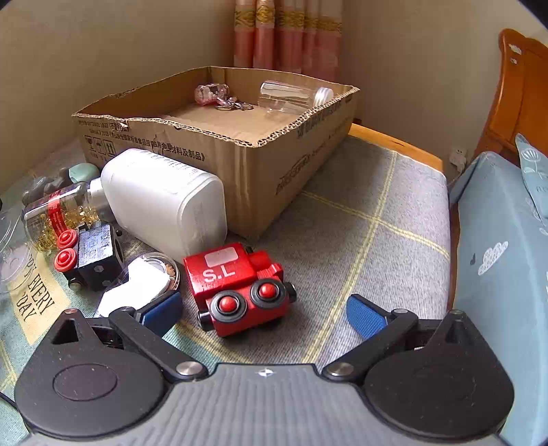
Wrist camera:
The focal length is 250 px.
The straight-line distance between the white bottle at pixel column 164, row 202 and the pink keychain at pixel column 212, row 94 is 294 millimeters.
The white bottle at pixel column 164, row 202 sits 130 millimeters from the camera.
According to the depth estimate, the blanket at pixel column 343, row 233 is 198 millimeters from the camera.
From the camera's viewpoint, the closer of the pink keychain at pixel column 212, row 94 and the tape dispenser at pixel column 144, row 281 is the tape dispenser.
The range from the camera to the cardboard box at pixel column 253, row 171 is 139 millimeters.
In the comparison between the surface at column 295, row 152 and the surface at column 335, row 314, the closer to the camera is the surface at column 335, row 314.
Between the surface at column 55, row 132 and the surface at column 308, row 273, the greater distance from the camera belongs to the surface at column 55, row 132.
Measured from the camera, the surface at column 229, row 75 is 351 millimeters away.
